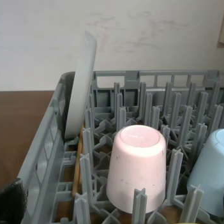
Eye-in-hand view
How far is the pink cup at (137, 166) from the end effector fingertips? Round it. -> I estimate 12 cm.
